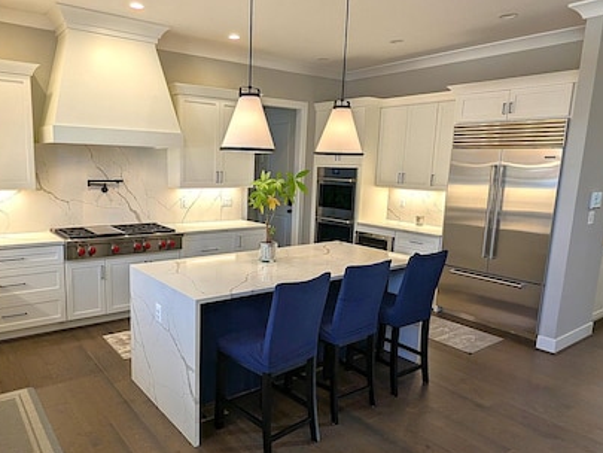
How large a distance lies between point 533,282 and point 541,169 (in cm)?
102

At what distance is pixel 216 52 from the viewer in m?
5.23

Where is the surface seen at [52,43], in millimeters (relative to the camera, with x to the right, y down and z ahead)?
(-2361, -1734, 4097)

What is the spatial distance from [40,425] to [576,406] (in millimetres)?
3588

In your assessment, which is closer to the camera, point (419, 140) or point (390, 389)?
point (390, 389)

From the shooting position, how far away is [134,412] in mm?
2809

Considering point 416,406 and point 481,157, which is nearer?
point 416,406

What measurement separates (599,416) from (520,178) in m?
2.08

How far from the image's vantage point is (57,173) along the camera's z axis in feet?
13.9

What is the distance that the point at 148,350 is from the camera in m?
2.90

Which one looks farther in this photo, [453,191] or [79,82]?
[453,191]

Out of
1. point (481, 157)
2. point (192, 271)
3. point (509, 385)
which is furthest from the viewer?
point (481, 157)

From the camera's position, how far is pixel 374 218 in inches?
242

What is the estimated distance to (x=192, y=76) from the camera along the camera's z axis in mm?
5134

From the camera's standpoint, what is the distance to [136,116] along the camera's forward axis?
13.9 ft

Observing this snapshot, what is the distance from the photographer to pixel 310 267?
126 inches

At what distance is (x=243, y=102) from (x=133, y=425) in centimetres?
216

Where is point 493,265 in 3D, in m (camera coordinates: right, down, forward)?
(1.85, 0.39, 4.77)

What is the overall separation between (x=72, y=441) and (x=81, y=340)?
5.08 feet

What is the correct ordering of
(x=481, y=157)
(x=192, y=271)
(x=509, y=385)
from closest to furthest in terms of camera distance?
(x=192, y=271)
(x=509, y=385)
(x=481, y=157)

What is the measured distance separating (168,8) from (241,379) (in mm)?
3104

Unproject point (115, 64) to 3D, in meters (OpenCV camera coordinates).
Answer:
(-1.76, -1.53, 4.15)

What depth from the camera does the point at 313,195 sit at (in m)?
6.38
